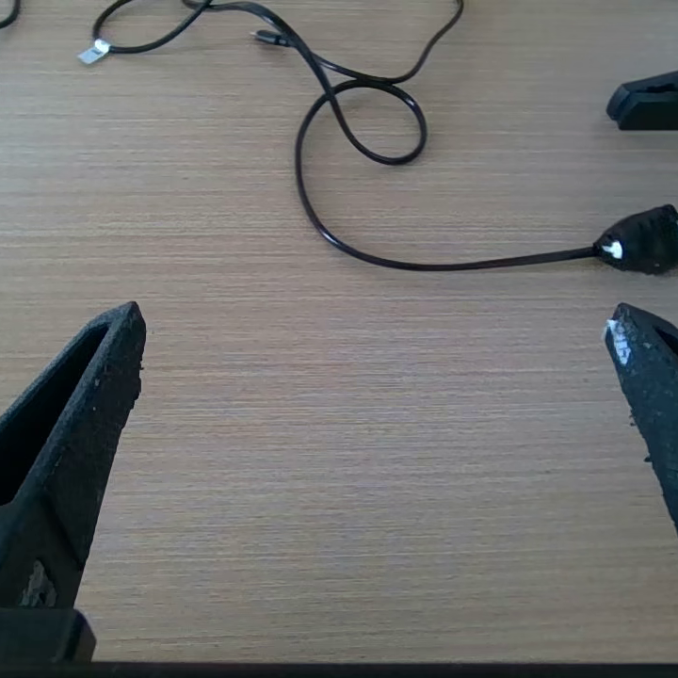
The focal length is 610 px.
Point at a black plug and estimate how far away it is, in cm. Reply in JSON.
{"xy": [647, 246], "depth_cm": 28.5}
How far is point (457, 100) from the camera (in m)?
0.33
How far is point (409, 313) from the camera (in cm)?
27.9
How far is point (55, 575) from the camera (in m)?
0.08
